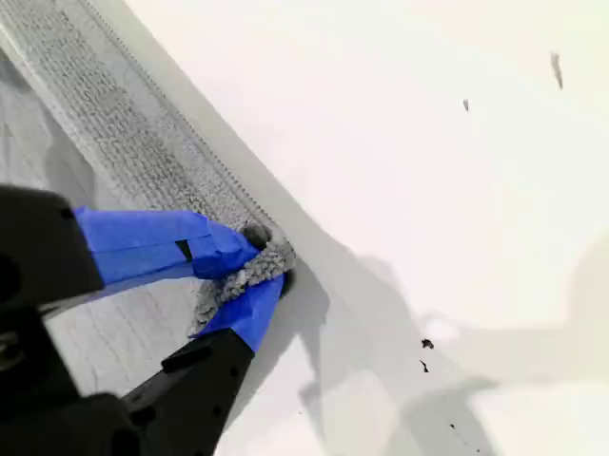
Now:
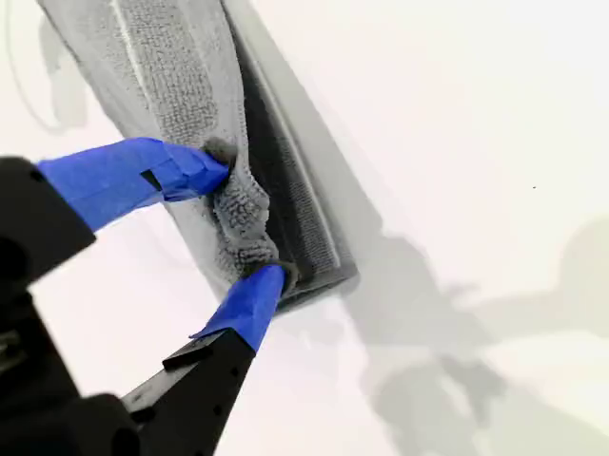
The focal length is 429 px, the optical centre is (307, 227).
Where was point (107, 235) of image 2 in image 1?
hidden
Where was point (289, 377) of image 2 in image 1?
out of view
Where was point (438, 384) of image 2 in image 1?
out of view
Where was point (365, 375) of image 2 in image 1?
out of view
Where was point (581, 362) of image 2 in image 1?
out of view
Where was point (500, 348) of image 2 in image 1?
out of view
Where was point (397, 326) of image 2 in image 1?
out of view
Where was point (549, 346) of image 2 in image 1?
out of view
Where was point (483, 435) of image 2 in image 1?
out of view
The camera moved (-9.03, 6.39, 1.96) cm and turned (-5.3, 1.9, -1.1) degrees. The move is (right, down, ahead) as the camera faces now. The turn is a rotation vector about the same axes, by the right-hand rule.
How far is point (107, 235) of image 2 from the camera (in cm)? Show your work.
Match in image 1: hidden, so can't triangulate
Estimated depth: about 29.4 cm
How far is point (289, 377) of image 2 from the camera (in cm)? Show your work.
Match in image 1: out of view, so can't triangulate
Estimated depth: about 24.6 cm
